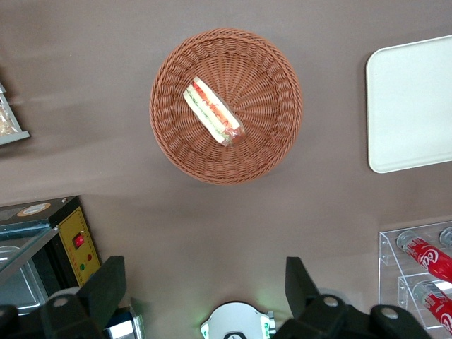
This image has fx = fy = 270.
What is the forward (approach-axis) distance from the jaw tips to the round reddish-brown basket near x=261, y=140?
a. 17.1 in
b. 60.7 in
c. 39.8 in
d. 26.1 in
a
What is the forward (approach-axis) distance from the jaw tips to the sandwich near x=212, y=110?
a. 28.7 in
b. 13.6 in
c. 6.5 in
b
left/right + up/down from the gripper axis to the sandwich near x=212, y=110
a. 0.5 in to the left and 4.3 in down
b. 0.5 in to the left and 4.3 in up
b
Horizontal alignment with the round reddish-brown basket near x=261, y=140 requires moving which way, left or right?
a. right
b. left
a
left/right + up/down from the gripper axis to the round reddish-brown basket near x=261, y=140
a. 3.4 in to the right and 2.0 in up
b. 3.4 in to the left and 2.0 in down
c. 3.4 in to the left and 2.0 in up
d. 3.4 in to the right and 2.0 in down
a
